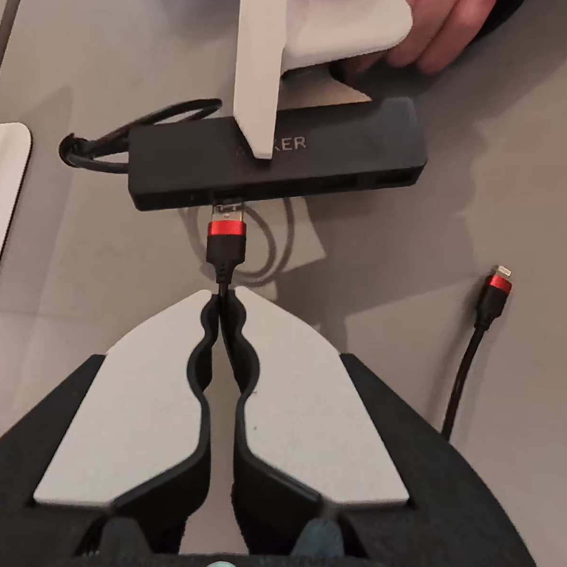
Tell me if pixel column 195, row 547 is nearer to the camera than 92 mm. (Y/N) N.
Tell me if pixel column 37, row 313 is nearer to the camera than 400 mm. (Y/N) Y.
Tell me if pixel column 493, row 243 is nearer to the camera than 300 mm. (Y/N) Y.
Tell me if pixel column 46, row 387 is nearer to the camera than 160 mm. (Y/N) N.
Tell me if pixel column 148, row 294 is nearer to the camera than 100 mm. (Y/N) N.
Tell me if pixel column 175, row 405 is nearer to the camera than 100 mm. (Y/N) Y.
